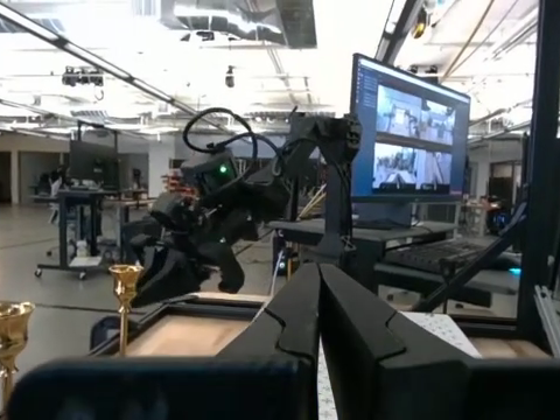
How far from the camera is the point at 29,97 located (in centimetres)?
442.8

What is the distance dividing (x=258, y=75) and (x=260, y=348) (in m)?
4.557

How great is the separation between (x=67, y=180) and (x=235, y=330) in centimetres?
356.7

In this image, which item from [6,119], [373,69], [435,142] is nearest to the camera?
[373,69]

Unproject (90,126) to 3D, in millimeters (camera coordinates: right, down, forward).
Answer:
(-2219, -975, 4434)

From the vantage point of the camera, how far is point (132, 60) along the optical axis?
4.290m

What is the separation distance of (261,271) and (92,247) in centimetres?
163.9

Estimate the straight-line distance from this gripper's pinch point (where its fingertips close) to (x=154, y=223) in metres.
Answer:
0.378

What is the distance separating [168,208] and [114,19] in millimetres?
3674

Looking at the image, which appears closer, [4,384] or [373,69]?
[4,384]

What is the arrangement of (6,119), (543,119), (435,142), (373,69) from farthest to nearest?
(6,119) → (435,142) → (373,69) → (543,119)

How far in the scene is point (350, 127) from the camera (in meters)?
0.704

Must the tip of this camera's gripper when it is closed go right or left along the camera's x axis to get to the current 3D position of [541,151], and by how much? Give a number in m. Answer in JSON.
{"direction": "right", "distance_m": 0.454}

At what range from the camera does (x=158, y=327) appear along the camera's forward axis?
1.825 feet

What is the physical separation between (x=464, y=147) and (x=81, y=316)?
92.24 inches

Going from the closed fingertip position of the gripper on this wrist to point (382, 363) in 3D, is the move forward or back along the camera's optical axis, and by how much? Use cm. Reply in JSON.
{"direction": "back", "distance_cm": 5.2}

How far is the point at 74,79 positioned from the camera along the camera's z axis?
170.78 inches

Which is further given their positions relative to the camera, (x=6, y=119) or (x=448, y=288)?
(x=6, y=119)

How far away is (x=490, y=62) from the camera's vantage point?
414.0 cm

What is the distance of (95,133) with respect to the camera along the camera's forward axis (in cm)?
452.2

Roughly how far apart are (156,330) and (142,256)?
0.535 ft

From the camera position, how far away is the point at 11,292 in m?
2.694

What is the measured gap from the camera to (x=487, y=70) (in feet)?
13.731

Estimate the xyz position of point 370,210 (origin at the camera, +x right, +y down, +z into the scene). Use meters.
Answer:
(0.275, 0.002, 1.149)

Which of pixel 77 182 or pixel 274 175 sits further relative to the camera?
pixel 77 182

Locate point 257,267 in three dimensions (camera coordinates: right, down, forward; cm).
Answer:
(-19.8, 50.4, 330.1)

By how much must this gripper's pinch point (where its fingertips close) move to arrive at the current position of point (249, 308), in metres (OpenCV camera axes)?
(-0.063, 0.144, 0.520)
